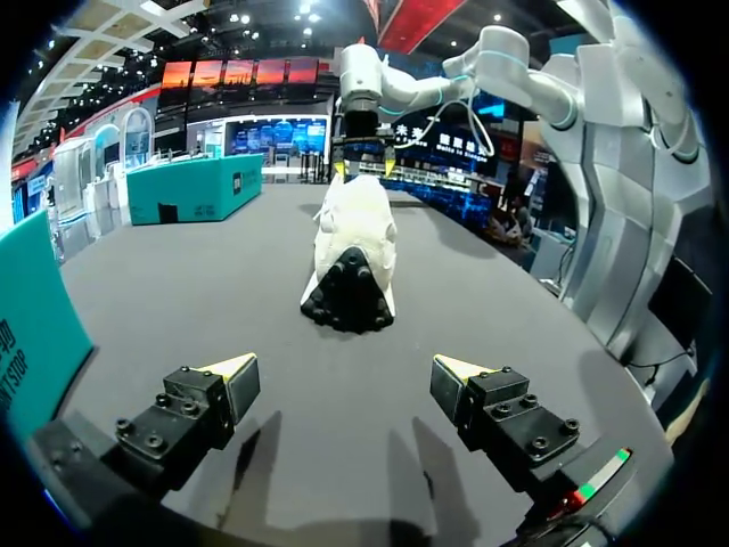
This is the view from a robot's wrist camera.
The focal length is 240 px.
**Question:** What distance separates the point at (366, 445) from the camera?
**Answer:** about 0.12 meters

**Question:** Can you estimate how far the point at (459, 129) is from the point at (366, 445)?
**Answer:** about 3.00 meters

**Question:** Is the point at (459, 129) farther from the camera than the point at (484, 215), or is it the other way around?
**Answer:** the point at (484, 215)

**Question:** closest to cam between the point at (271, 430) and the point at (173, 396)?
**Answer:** the point at (173, 396)

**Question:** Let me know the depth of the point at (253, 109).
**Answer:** about 3.70 meters

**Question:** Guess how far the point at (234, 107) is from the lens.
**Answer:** about 3.56 meters

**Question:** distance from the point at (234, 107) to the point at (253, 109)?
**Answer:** about 0.44 meters

